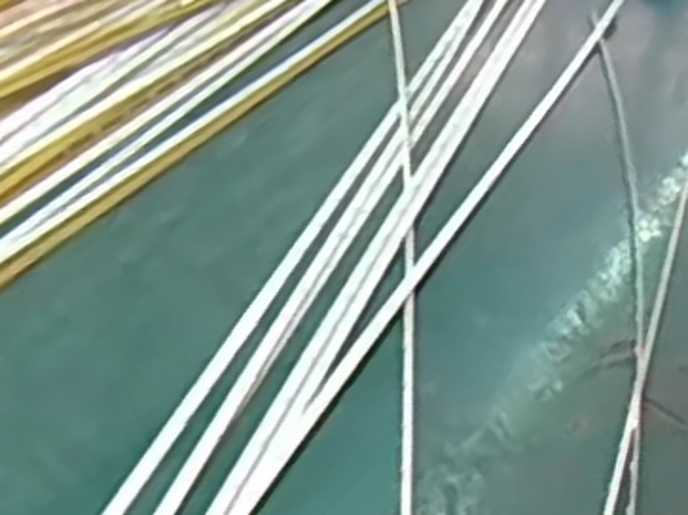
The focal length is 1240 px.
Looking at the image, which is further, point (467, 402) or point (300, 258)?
point (300, 258)

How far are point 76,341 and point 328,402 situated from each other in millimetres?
114

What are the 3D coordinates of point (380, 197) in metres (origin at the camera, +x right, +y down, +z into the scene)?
(0.019, -0.031, 0.649)

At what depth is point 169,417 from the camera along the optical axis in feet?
1.689

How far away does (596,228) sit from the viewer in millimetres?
637

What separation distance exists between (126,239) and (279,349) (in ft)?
0.381

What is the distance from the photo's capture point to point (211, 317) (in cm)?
57.1

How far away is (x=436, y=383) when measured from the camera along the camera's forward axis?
0.541m

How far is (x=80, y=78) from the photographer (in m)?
0.713

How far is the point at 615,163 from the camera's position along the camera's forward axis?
684mm

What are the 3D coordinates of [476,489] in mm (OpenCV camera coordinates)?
(52, 92, 488)

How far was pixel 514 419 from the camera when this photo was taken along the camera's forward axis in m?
0.526

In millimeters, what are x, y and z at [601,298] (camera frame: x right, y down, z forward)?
(125, 20, 594)

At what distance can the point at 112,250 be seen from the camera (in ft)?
1.992

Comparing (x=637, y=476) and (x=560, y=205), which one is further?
(x=560, y=205)

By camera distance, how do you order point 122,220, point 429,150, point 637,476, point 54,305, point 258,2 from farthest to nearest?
point 258,2, point 429,150, point 122,220, point 54,305, point 637,476

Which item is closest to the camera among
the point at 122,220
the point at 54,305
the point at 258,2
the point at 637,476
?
the point at 637,476

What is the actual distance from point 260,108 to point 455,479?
1.027 feet

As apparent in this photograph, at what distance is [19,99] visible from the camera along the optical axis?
2.226 ft

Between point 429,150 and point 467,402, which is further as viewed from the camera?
point 429,150

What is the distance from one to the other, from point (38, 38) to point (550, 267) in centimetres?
33.0

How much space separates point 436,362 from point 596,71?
31.8 centimetres

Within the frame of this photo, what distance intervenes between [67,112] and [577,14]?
0.373 metres
